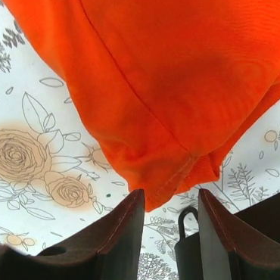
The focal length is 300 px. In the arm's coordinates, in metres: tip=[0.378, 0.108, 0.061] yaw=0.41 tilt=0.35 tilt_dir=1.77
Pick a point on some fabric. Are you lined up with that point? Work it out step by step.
Fabric: pixel (181, 63)
Where the gripper would land: (168, 167)
Gap right in the picture ≈ 0.008 m
Gap up in the picture ≈ 0.056 m
Picture right, in the arm's axes = (cos(yaw), sin(yaw)) = (cos(0.41), sin(0.41)) = (0.917, 0.399)
Picture up, in the arm's axes = (-sin(yaw), cos(yaw)) = (-0.399, 0.917)
Move = gap right × picture right + gap up × picture up = 0.008 × (0.917, 0.399) + 0.056 × (-0.399, 0.917) = (-0.015, 0.055) m
Target = tip + move = (0.378, 0.108) + (-0.015, 0.055) = (0.363, 0.163) m
Length of the move = √((-0.015)² + 0.055²) = 0.057 m
Lined up (within 0.02 m)? 0.057 ≥ 0.02, so no
